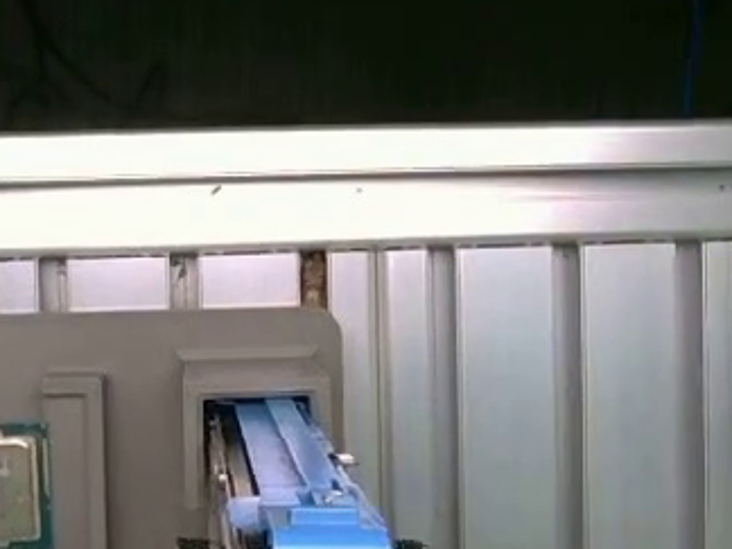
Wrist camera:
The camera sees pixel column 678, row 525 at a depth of 12 in.
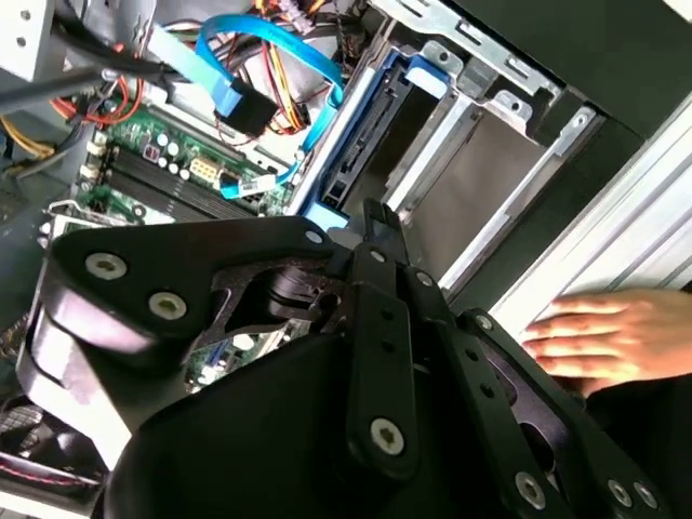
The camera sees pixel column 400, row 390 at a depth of 3 in.
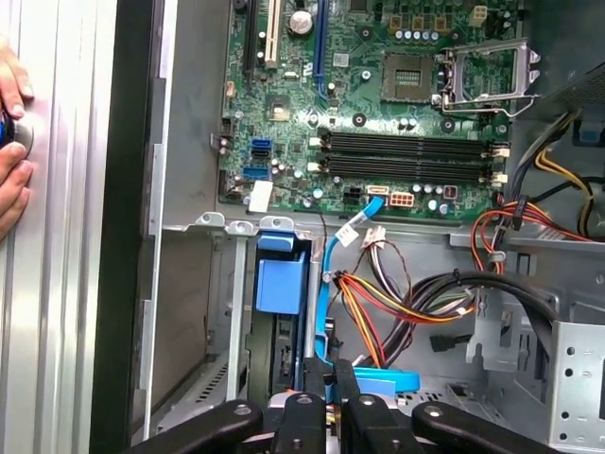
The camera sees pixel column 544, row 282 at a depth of 10 in.
